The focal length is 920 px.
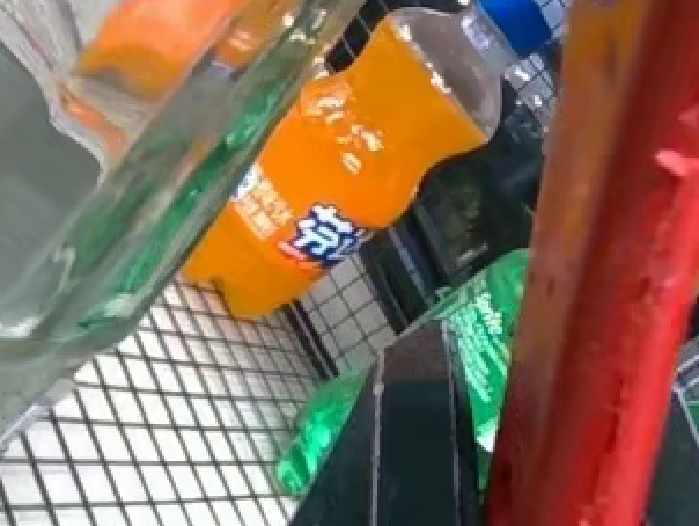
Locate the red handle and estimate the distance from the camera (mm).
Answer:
(667, 177), 49 mm

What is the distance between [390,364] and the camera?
0.09m

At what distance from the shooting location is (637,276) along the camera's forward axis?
0.05 metres

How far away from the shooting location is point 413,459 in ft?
0.24

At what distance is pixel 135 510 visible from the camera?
24.2 centimetres

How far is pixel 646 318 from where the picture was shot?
0.05 meters

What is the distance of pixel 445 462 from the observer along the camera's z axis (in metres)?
0.07

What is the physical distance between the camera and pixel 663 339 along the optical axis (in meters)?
0.05

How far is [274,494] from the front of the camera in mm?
304
